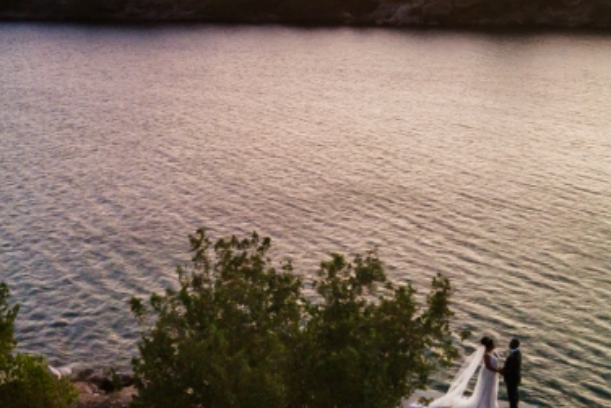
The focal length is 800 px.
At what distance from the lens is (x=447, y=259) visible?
31560 mm

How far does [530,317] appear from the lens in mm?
26319

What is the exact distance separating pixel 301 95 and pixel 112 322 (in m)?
46.3

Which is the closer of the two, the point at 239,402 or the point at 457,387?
the point at 239,402

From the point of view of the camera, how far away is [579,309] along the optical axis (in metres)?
26.8

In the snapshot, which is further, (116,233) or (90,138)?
(90,138)

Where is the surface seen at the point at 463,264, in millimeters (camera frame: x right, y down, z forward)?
(6105, 2314, 30982)

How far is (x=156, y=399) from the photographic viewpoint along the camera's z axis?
14436mm

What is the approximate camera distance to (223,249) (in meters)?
15.8

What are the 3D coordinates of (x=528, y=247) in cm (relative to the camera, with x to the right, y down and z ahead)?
(903, 177, 3251)

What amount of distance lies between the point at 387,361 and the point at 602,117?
48.2 m

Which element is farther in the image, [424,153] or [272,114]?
[272,114]

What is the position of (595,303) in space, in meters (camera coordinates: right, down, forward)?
(9.81, 3.35, 27.21)

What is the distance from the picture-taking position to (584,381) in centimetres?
2247

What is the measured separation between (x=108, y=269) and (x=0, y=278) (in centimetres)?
394

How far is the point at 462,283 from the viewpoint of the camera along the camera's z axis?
29033mm

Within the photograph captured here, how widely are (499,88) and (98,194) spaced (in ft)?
139

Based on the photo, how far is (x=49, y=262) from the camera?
32.1 m

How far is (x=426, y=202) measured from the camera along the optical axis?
3903 centimetres

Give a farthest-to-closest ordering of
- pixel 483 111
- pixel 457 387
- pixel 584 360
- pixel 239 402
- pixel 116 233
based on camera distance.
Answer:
pixel 483 111
pixel 116 233
pixel 584 360
pixel 457 387
pixel 239 402

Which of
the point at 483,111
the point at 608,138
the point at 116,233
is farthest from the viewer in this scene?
the point at 483,111

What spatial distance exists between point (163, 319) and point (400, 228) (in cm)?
2149

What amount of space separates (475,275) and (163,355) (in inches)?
692
